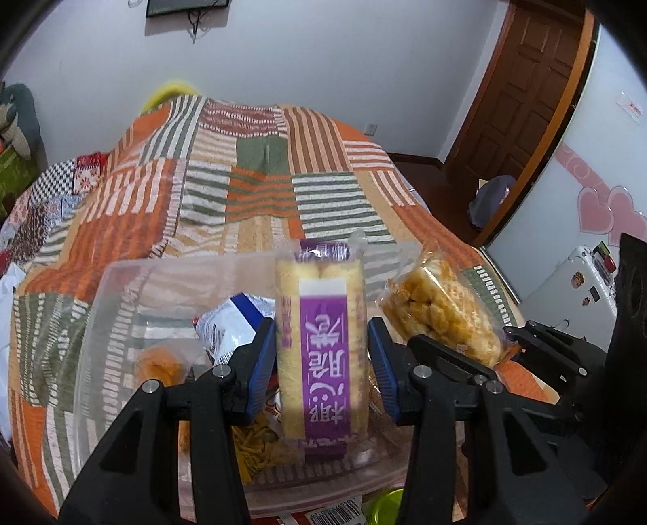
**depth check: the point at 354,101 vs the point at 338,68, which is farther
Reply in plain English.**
The point at 354,101 is the farther one.

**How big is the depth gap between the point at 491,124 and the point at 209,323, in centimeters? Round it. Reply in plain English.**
123 cm.

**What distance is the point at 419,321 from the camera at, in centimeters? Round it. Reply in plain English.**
Around 12 cm.

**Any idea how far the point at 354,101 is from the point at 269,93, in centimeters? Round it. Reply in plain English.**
Best guess: 54 cm.

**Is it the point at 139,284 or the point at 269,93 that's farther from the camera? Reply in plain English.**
The point at 269,93 is more distant.

